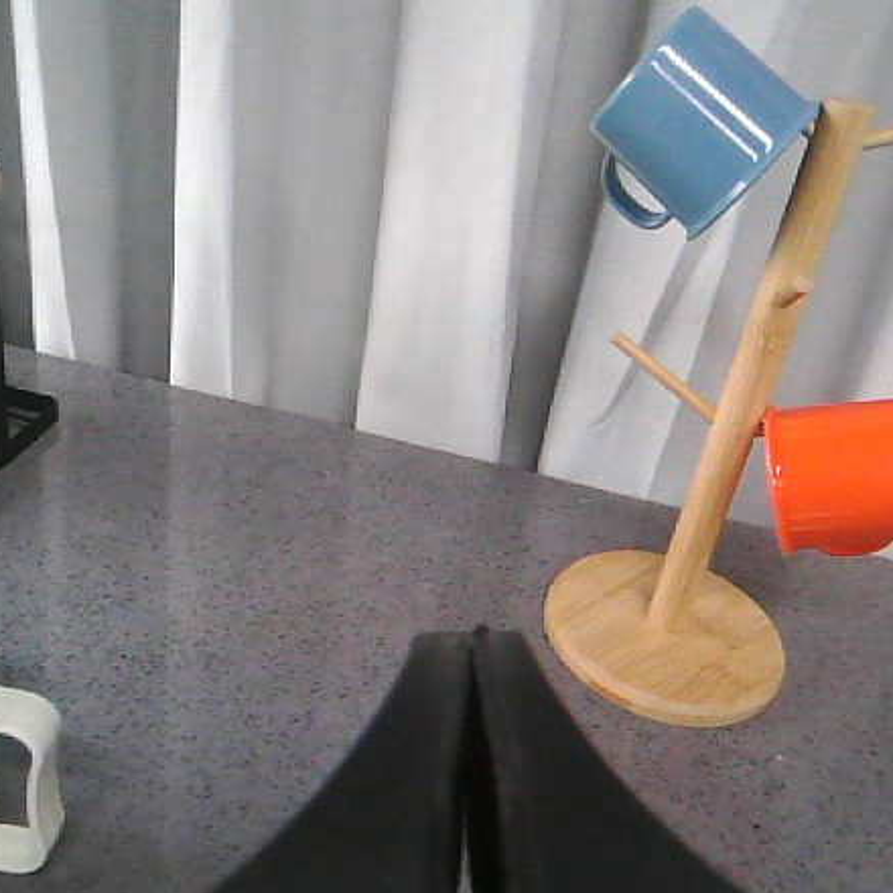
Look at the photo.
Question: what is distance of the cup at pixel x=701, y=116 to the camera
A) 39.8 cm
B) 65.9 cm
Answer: A)

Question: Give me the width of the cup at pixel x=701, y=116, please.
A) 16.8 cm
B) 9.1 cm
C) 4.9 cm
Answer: B)

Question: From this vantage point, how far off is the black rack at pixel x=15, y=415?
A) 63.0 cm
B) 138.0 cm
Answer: A)

